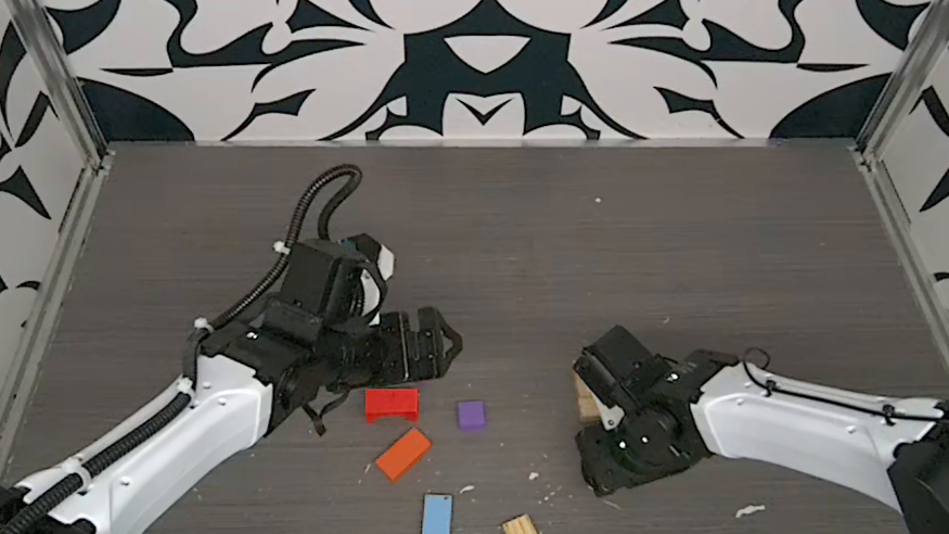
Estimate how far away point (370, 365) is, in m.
0.752
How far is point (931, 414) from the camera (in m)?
0.510
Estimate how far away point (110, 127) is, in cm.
126.3
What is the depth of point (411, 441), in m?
0.925
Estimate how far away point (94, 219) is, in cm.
119.8
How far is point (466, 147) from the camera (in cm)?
125.9
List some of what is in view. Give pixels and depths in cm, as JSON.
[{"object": "orange rectangular block", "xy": [411, 446], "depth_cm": 92.4}]
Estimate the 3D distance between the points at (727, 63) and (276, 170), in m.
0.680
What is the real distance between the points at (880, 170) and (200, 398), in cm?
112.1
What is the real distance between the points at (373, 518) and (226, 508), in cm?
16.1
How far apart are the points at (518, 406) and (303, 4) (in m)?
0.596
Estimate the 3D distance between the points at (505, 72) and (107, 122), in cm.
61.2
